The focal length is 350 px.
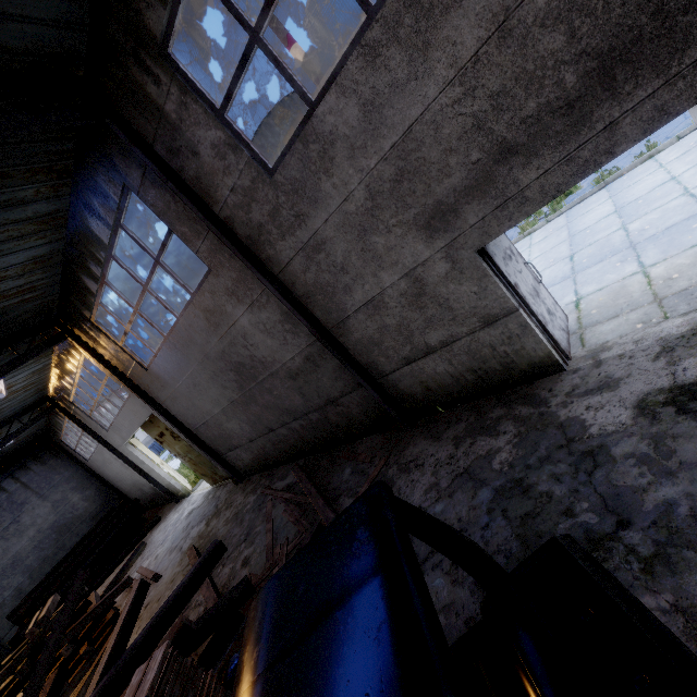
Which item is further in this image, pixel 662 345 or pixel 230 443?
pixel 230 443

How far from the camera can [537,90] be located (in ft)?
11.0

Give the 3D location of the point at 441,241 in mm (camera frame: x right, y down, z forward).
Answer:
(1226, -1413, 4590)

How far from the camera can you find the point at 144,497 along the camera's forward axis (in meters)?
20.9

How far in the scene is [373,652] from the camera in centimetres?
115

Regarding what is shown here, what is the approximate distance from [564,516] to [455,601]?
1.42 meters

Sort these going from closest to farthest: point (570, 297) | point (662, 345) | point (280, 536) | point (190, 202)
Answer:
point (662, 345) < point (190, 202) < point (570, 297) < point (280, 536)

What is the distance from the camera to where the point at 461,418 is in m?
5.91

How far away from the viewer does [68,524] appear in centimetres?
2062

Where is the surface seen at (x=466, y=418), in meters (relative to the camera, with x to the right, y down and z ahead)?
(1.97, 1.17, 5.81)

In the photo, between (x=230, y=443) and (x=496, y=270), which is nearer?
(x=496, y=270)

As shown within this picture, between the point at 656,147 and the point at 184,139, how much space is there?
34.1 feet

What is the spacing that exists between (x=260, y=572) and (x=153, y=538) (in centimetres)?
1215

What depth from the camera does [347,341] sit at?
6.37 metres

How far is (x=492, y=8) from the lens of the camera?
10.3ft

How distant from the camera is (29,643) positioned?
9.16 m

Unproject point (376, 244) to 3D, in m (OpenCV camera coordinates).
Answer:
(0.40, -1.49, 5.00)

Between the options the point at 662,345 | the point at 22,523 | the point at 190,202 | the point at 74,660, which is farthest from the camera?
the point at 22,523

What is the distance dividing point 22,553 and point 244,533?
19414mm

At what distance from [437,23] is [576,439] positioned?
4.60 m

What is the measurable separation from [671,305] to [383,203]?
4056 mm

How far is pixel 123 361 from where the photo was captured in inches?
422

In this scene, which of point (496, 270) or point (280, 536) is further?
point (280, 536)
